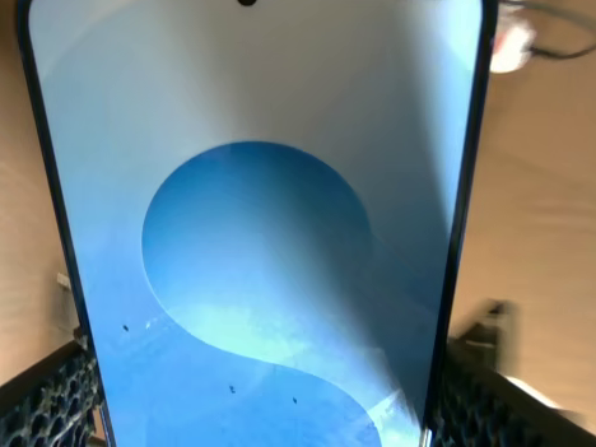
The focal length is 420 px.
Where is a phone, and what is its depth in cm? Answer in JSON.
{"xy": [257, 113], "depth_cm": 6.9}
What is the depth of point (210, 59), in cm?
6.6
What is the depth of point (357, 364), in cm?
8.5
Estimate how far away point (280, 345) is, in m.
0.084
